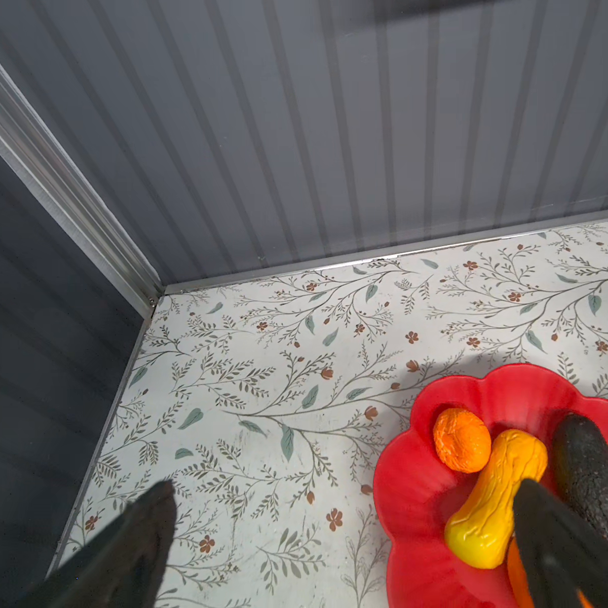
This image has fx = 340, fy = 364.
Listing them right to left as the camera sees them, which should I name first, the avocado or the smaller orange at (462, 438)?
the avocado
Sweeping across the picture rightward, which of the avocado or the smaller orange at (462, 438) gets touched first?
the smaller orange
